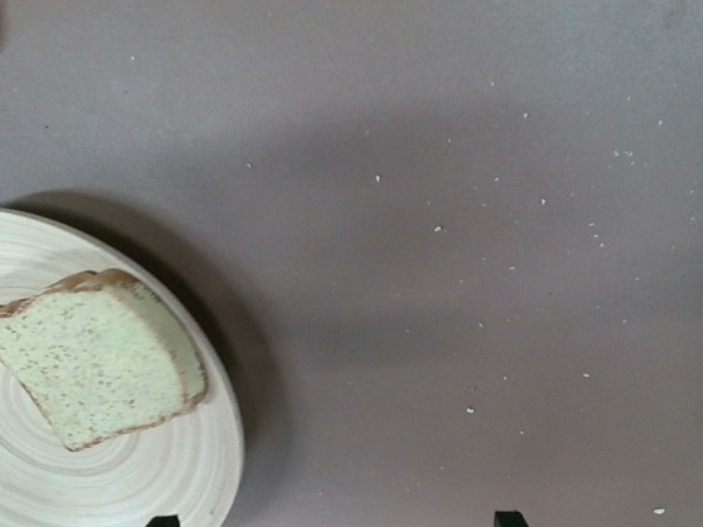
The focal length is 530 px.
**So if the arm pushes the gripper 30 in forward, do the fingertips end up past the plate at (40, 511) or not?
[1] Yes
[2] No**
[1]

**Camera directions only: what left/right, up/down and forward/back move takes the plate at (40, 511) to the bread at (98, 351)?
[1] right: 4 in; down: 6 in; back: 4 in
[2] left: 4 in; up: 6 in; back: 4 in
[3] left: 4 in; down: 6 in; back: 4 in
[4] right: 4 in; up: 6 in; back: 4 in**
[4]

